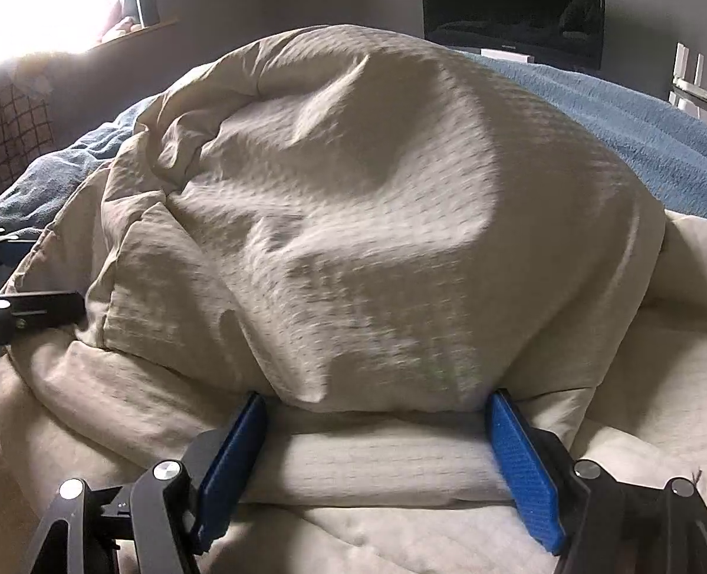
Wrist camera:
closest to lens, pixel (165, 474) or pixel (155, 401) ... pixel (165, 474)
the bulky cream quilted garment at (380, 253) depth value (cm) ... 10.8
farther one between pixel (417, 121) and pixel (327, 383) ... pixel (417, 121)
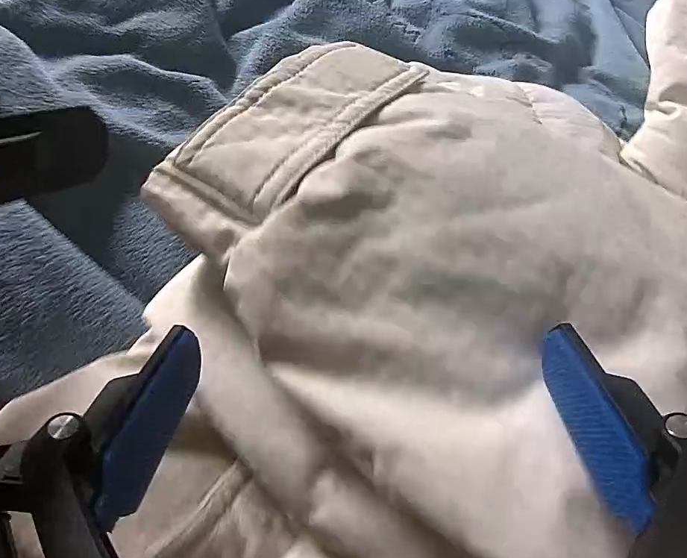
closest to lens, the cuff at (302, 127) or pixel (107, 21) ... cuff at (302, 127)
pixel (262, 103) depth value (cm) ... 14.4
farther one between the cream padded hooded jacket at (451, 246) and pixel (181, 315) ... pixel (181, 315)
